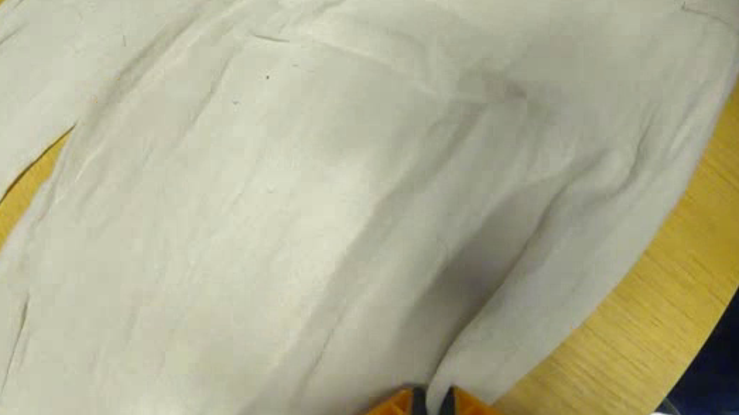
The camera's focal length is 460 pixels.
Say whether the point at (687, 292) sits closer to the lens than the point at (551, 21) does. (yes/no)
yes
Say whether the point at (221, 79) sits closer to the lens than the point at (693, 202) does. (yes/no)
no
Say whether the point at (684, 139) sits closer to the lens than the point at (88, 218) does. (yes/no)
yes
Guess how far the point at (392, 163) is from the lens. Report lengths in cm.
15.5 cm
